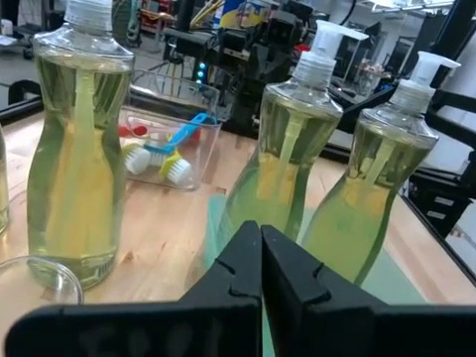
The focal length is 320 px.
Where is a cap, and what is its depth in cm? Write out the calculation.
Pixel: (95, 15)
Edge pixels: (64, 15), (111, 15)
Size in pixels = 111 - 64 = 47 px
True size ~ 2.8 cm
Depth = focal length * true size / size in pixels = 320 * 2.8 / 47 = 19.1 cm
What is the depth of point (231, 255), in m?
0.079
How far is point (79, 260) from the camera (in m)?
0.268
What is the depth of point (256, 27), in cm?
55.2
